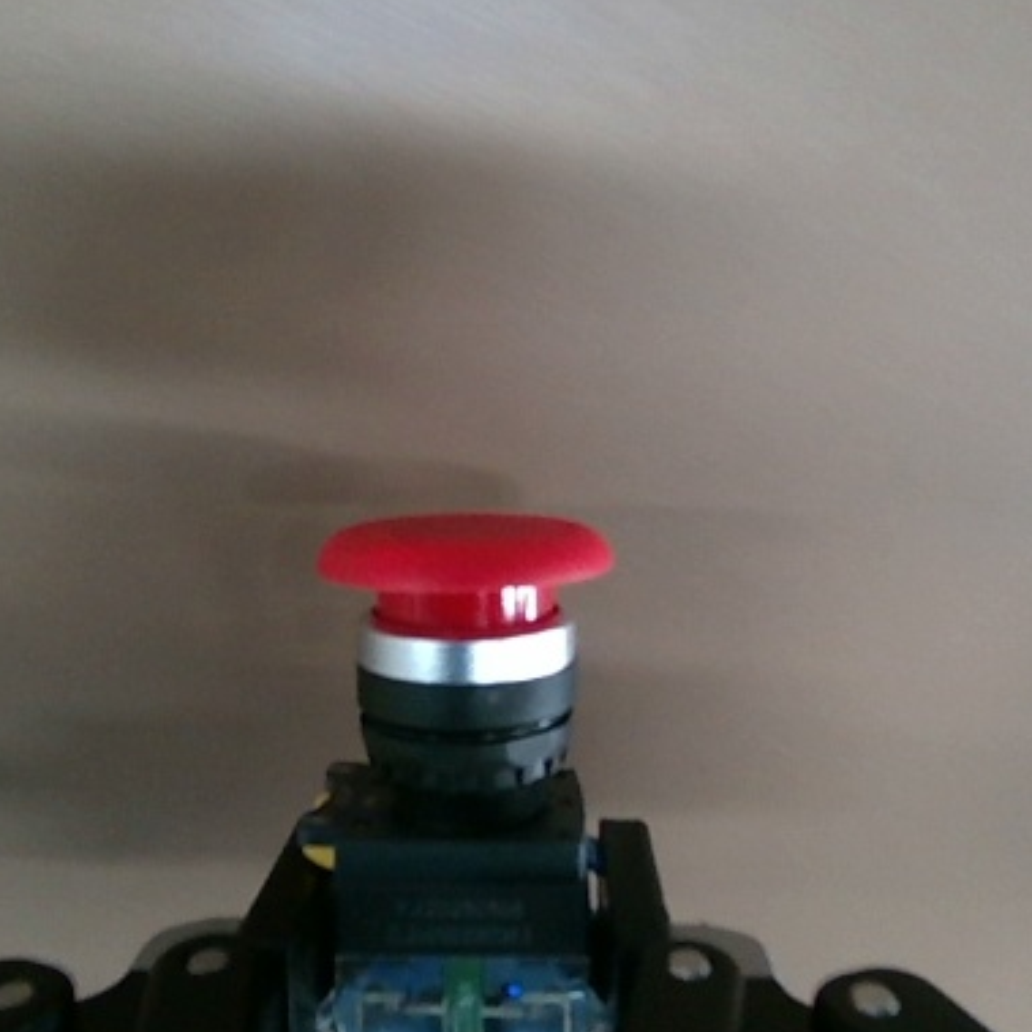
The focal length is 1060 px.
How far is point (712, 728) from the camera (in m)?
0.198
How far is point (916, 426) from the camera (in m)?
0.184
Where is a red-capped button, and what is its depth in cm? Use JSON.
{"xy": [453, 575], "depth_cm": 13.5}
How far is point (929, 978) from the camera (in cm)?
22.9
